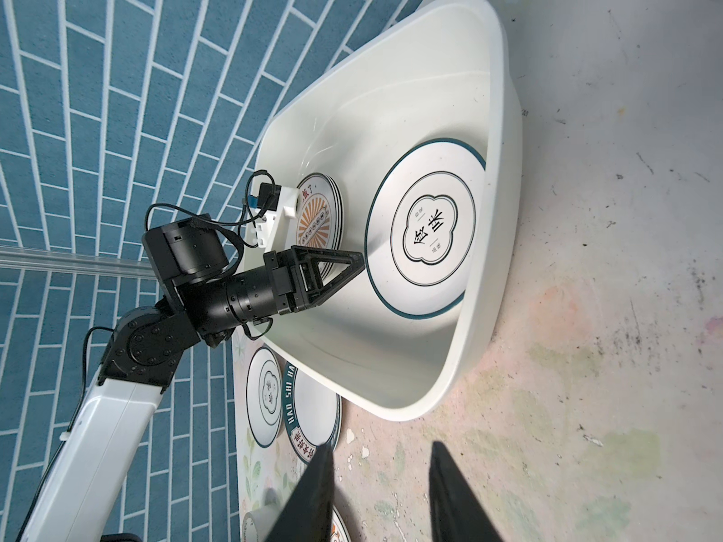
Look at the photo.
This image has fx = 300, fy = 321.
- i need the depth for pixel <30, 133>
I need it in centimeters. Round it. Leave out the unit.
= 48
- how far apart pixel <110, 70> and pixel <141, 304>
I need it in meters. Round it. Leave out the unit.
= 0.56
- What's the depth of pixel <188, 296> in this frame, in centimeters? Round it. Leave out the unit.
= 33
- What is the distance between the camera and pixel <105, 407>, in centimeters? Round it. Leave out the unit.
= 28
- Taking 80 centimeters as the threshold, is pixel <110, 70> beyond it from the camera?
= No.
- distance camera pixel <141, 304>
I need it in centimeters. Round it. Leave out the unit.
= 82
